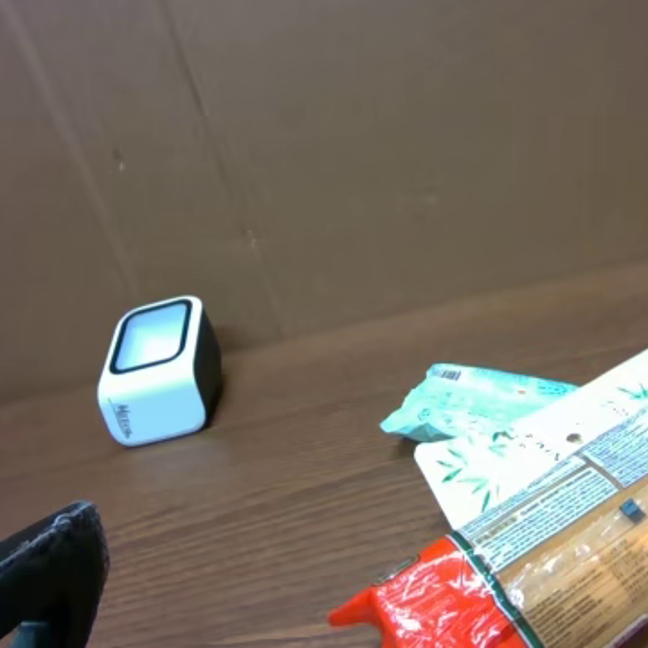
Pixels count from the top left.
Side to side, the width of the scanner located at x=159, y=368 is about 112 millimetres.
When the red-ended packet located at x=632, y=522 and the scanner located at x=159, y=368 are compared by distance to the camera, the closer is the red-ended packet.
